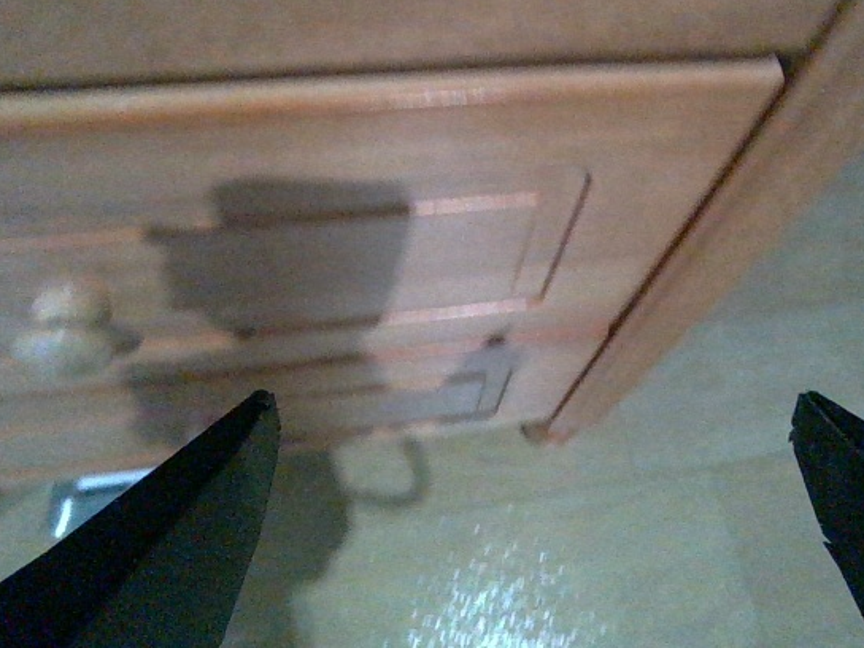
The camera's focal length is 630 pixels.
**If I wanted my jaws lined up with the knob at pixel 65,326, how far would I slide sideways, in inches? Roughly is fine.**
5 in to the left

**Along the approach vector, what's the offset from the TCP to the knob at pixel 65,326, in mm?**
77 mm

